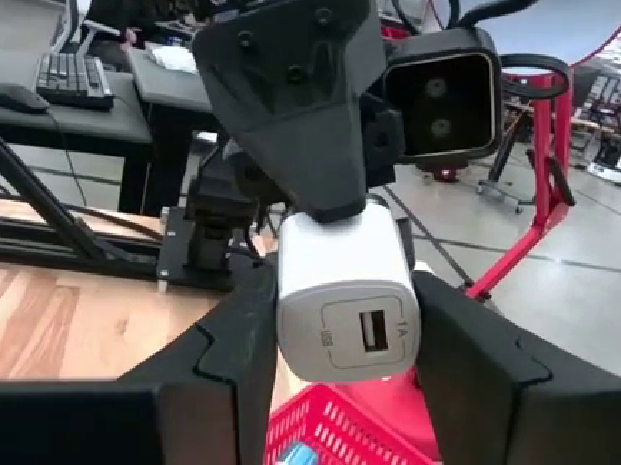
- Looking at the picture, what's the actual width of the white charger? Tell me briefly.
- Close to 25 mm.
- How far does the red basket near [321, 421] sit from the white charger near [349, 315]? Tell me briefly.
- ~378 mm
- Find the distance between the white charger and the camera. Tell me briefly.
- 87 mm, roughly.
